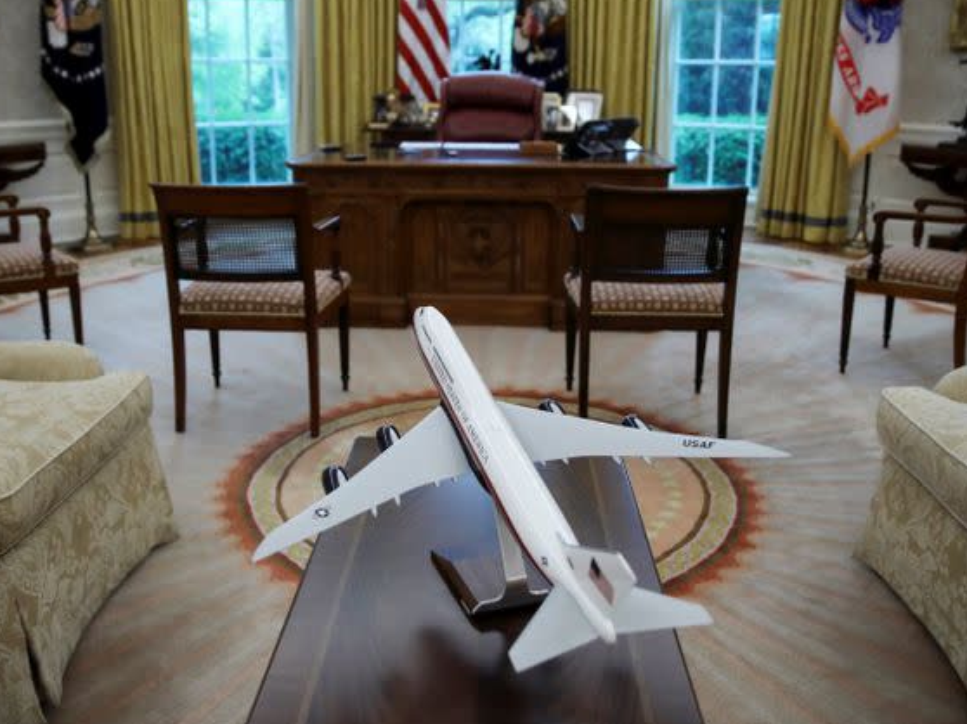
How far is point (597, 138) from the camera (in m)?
4.629
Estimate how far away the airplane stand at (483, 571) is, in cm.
155.3
